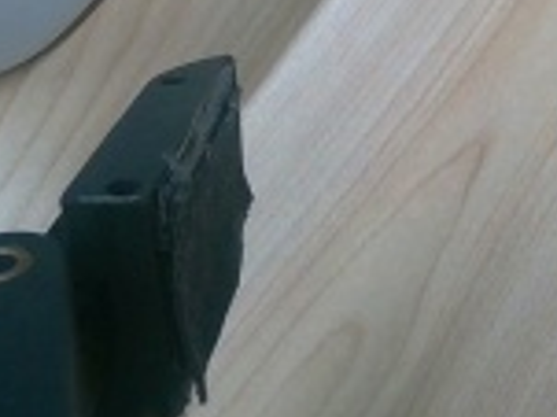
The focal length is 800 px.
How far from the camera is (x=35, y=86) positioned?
19.1cm

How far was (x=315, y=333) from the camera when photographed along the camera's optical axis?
0.547 ft

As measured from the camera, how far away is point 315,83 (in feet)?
0.596

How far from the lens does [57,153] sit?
0.186 metres

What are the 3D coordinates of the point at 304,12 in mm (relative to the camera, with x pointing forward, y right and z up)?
(187, 6, 46)

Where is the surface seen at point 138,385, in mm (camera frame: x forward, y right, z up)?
(85, -14, -17)

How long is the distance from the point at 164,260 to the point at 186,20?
12.3 centimetres

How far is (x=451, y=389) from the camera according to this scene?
160 millimetres

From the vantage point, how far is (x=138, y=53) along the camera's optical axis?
190 mm

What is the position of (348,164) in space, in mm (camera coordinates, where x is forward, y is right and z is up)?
(175, 16, 10)

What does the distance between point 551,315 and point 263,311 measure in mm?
59

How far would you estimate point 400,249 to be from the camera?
0.169m

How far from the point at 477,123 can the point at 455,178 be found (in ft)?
0.046

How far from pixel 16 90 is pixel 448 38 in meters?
0.100

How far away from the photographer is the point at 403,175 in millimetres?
173

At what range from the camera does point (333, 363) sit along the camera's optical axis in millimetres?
165

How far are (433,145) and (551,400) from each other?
0.058 metres
